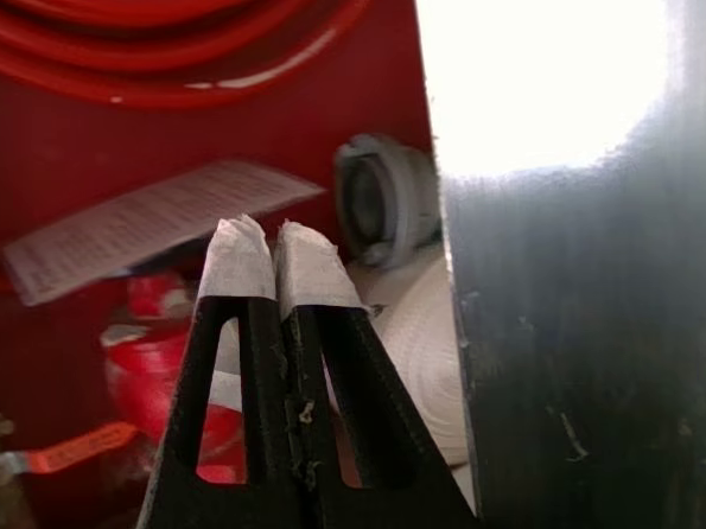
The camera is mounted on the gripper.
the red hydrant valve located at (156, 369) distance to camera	50.3 cm
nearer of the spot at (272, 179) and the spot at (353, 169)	the spot at (272, 179)
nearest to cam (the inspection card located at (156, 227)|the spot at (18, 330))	the inspection card located at (156, 227)
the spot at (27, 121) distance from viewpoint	52.7 cm
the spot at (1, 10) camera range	44.3 cm
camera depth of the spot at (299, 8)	53.5 cm
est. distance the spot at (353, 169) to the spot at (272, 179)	11.5 cm
